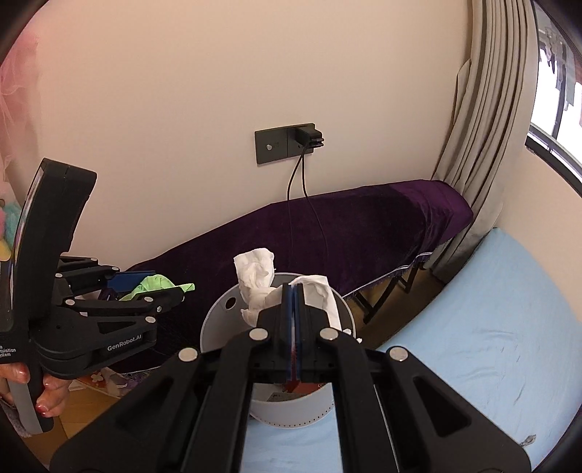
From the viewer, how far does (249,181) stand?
0.570 m

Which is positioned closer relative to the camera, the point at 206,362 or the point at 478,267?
the point at 206,362

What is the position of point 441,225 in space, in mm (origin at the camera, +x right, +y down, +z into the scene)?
(537, -34, 675)

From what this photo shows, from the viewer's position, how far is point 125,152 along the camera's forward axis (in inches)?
14.26

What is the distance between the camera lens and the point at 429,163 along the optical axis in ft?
3.198

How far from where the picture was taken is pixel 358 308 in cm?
107.4

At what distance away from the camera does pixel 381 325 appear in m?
1.002

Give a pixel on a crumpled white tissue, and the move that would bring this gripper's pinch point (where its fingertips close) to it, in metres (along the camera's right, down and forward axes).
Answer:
[255, 287], offset (-0.026, 0.000, 0.022)

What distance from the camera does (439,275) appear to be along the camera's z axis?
1163 mm

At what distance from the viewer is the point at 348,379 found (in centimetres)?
5.6

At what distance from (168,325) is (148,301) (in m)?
0.348

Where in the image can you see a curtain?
(483, 146)

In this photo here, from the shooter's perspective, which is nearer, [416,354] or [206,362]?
[206,362]

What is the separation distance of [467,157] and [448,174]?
16.9 centimetres

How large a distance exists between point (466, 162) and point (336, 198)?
0.819 metres

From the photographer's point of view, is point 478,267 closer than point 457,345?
No

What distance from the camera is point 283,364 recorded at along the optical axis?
7.0 cm

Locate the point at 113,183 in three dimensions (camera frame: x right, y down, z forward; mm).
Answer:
(-401, -117, 382)

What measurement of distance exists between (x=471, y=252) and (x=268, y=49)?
131.8 cm
